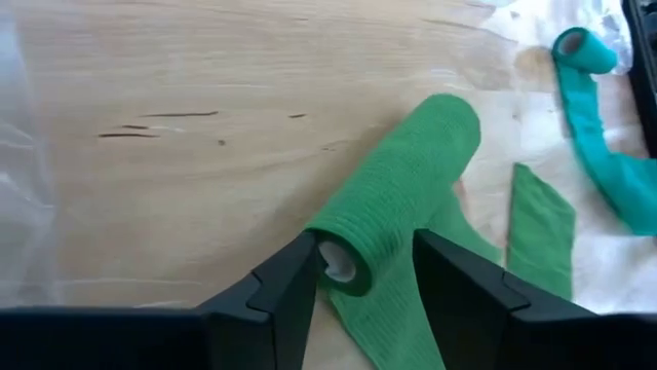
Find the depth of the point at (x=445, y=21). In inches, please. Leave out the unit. 9.1
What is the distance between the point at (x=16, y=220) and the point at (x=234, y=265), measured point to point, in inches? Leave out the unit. 2.5
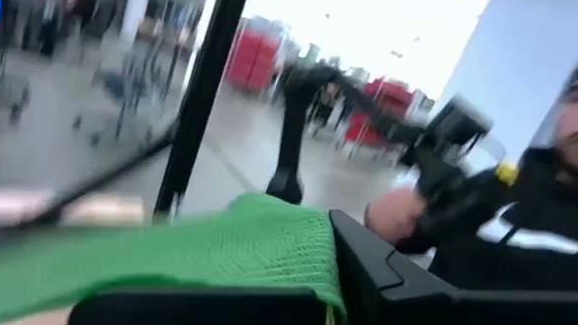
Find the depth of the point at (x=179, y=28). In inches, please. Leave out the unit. 158.6
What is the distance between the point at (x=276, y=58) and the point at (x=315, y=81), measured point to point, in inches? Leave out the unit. 178.4
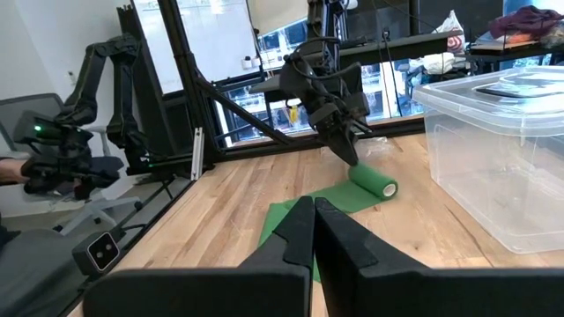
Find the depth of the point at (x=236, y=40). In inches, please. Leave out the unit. 126.9
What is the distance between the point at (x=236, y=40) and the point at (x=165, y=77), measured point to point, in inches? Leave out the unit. 37.9
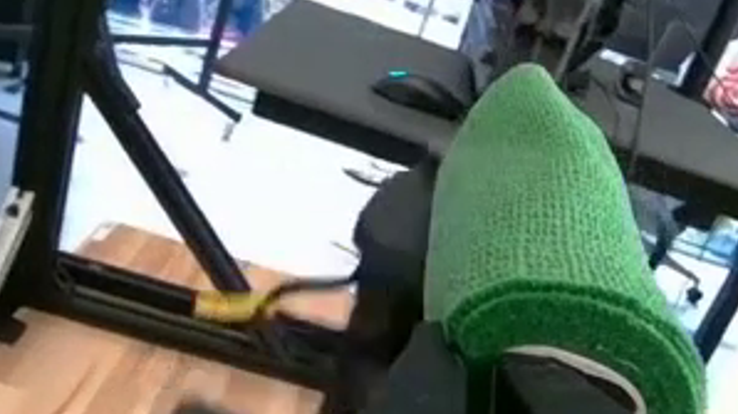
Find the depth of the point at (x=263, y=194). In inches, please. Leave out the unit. 113.0
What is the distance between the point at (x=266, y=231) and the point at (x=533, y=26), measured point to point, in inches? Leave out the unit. 86.4
